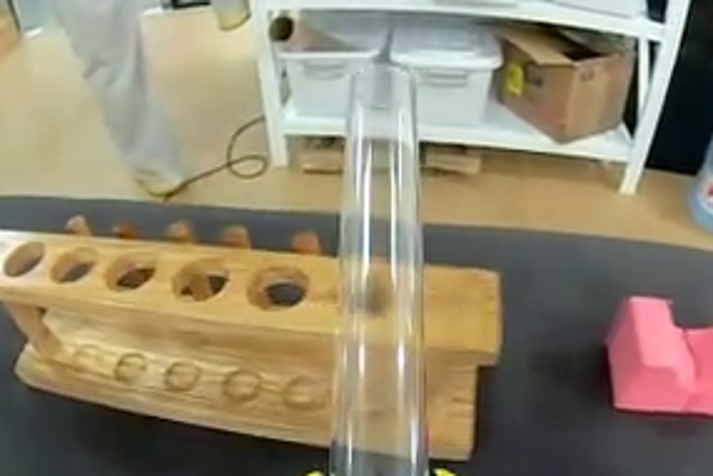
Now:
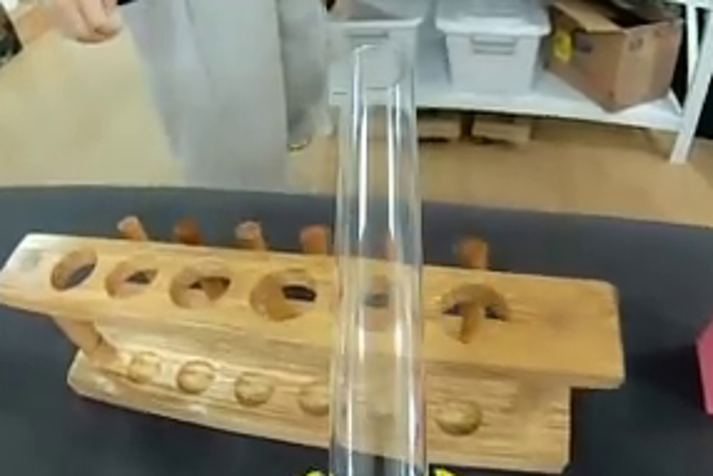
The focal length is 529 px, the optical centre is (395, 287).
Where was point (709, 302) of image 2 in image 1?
[613, 301]
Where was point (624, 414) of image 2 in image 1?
[531, 406]
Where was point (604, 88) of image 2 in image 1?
[555, 120]
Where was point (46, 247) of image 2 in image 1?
[1, 241]
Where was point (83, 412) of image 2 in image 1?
[29, 400]
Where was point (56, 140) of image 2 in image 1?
[18, 161]
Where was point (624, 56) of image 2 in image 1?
[575, 88]
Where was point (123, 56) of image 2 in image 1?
[83, 81]
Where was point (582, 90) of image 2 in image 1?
[533, 123]
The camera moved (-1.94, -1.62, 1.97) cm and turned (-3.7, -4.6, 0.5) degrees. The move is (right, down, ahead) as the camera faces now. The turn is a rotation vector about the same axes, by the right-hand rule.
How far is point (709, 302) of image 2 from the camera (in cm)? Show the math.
Same point in image 1: (613, 301)
Lens distortion: too large to triangulate
Estimated depth ≈ 25.2 cm
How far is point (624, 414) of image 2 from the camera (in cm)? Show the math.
Same point in image 1: (531, 406)
Lens distortion: too large to triangulate
Estimated depth ≈ 21.8 cm
